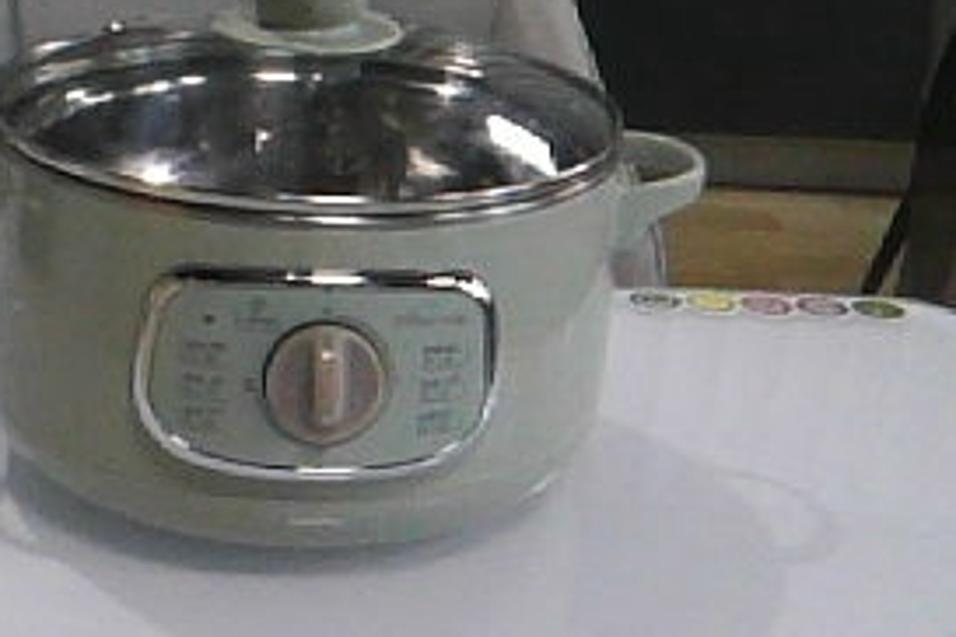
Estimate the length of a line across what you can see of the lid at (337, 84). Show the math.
Physical span ≈ 22.3 cm
Endpoints: (42, 48), (619, 120)
Apparent span = √((619 − 42)² + (120 − 48)²) = 581 px
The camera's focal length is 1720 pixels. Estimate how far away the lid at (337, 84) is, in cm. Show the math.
Depth = focal length × physical span ÷ apparent span = 1720 × 22.3 ÷ 581 = 66.0 cm
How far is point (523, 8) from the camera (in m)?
0.975
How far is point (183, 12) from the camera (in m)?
1.014
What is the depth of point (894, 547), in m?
0.663
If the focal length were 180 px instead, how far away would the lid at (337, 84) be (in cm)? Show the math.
Depth = focal length × physical span ÷ apparent span = 180 × 22.3 ÷ 581 = 6.9 cm
